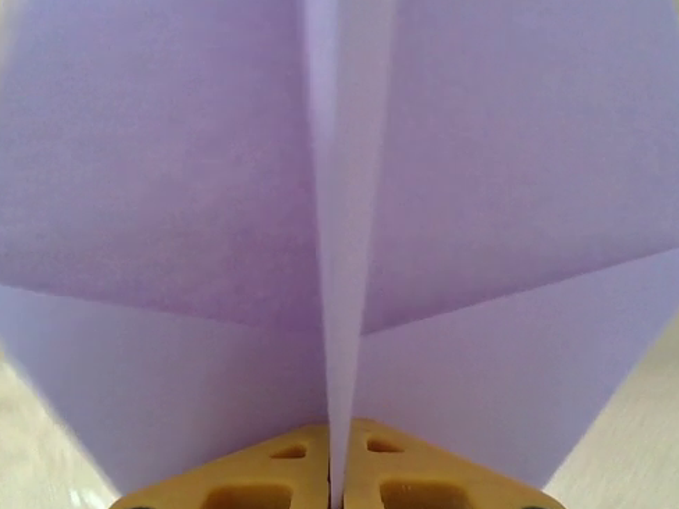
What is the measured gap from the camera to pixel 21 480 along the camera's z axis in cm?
13.5

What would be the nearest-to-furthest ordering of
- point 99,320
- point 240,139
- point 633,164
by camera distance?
point 633,164 → point 240,139 → point 99,320

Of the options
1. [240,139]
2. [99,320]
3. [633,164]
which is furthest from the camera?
[99,320]

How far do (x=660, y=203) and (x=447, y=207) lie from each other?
0.103ft

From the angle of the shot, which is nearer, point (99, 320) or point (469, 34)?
point (469, 34)

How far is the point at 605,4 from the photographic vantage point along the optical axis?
0.259 ft

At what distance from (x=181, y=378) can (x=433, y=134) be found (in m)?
0.08

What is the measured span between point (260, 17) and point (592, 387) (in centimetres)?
8.5

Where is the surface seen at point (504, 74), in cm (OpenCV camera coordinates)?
(2.5, -2.8, 8.4)

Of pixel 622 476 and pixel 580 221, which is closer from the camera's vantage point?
pixel 580 221

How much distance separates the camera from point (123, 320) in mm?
123

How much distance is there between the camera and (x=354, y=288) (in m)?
0.10

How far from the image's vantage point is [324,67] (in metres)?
0.09

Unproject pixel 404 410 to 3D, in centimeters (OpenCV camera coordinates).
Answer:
(1.2, 2.8, 9.9)

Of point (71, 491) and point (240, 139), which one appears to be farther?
point (71, 491)

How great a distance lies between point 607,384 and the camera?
8.9 cm

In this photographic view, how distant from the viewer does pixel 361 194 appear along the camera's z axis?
95mm

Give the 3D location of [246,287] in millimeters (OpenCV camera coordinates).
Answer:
(-19, 7, 110)

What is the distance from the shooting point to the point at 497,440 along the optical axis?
3.79 inches

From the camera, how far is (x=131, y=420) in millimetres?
127

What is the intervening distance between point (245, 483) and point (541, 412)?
0.05 metres

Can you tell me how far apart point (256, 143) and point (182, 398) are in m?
0.06

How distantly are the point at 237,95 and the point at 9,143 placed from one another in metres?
0.06
